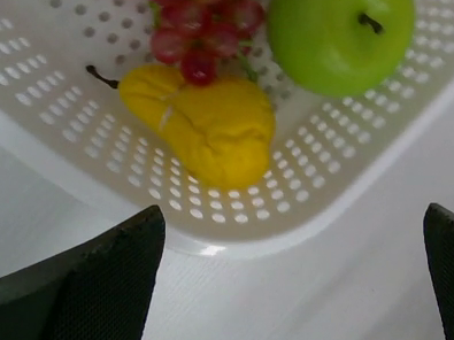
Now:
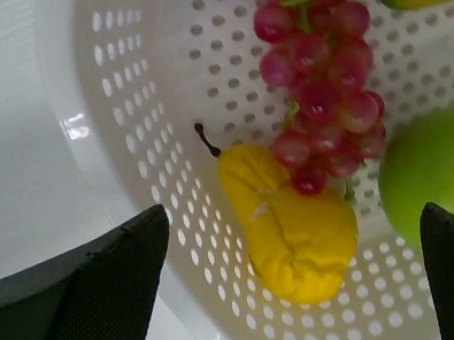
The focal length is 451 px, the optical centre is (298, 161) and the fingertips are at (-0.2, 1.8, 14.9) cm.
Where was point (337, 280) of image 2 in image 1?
[258, 146]
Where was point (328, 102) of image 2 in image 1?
out of view
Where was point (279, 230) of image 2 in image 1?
[188, 122]
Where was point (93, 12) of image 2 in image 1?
out of view
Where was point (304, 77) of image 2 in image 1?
out of view
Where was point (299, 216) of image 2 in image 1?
[202, 103]
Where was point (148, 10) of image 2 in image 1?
out of view
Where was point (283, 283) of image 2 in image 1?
[208, 166]
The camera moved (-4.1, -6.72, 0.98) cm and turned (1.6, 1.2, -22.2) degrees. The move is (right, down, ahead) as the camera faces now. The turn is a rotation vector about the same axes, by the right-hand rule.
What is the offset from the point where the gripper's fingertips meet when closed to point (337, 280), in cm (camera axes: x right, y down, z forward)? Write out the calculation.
Match in image 1: (258, 146)
Lens distortion: small
With the camera's turn undone = (258, 146) rotated by (-1.6, -1.2, 22.2) degrees = (255, 142)
Parallax in y = 142 - 280 = -138 px
Pixels from centre = 142 - 161 = -19 px
Depth = (focal length × move down - pixels from centre × move ahead) / parallax = (451 × (-6.72) - (-19) × 0.98) / (-138) = (-3030.72 - (-18.62)) / (-138) = -3012.1 / (-138) = 21.8 cm
Right of the camera = (x - centre x) × depth / focal length = (337 - 298) × 21.8 / 451 = 1.9 cm
Down from the camera = (y - centre y) × depth / focal length = (280 - 161) × 21.8 / 451 = 5.8 cm
From the fingertips = (right, down, depth) - fingertips = (1.9, 5.8, 21.8) - (-0.2, 1.8, 14.9) = (2.1, 4.0, 6.9) cm
Is that point where the fingertips would close? no
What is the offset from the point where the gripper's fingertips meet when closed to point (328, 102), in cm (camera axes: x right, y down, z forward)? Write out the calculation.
Match in image 1: out of view, so can't triangulate
Depth ≈ 19.8 cm
Right of the camera = (x - centre x) × depth / focal length = (328 - 298) × 19.8 / 451 = 1.3 cm
Down from the camera = (y - centre y) × depth / focal length = (102 - 161) × 19.8 / 451 = -2.6 cm
From the fingertips = (right, down, depth) - fingertips = (1.3, -2.6, 19.8) - (-0.2, 1.8, 14.9) = (1.5, -4.4, 4.9) cm
Is that point where the fingertips would close? no
